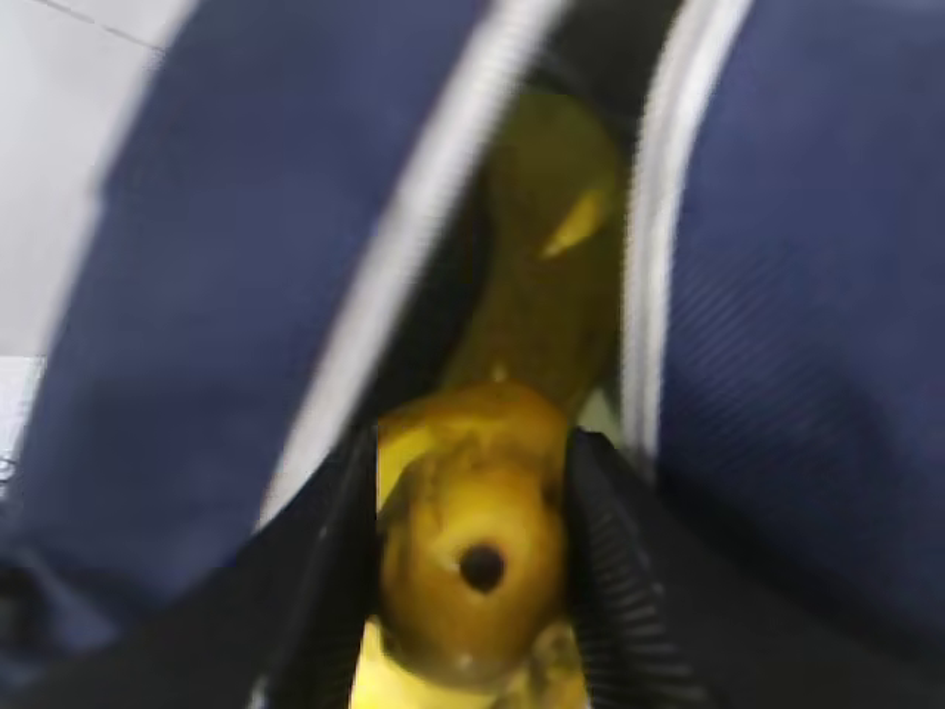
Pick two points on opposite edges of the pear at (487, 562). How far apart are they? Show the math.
Actual span ≈ 2.5 cm
Endpoints: (383, 562), (564, 562)
Apparent span = 564 - 383 = 181 px
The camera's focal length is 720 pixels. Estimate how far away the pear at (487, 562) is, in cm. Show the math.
Depth = focal length * actual span / apparent span = 720 * 2.5 / 181 = 9.9 cm
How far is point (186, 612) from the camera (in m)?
0.071
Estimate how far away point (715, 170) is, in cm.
9.7
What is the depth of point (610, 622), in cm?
9.0
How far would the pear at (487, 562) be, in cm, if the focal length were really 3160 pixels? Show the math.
Depth = focal length * actual span / apparent span = 3160 * 2.5 / 181 = 43.6 cm
